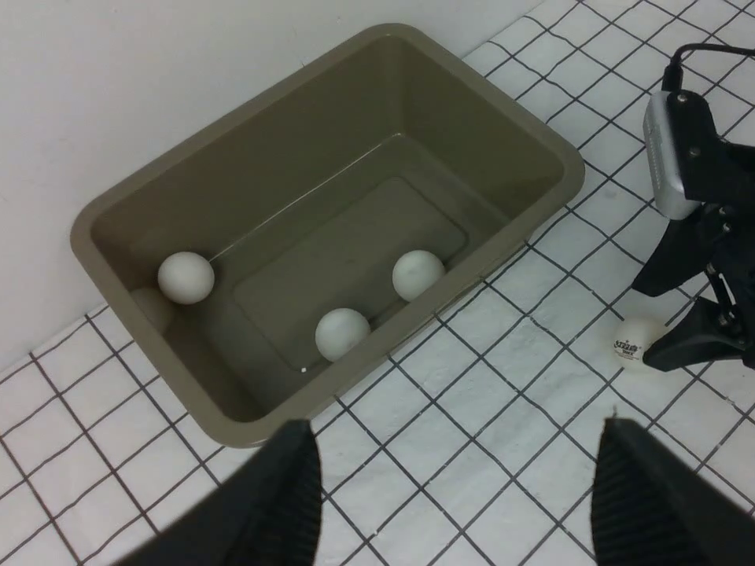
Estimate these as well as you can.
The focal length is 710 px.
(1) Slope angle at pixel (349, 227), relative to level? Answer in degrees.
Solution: 1
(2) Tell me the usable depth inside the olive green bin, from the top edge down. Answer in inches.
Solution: 3.8
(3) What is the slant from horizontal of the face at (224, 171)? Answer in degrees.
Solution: 86
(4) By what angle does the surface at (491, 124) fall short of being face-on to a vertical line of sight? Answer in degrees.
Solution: 79
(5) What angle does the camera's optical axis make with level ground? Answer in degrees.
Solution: 57
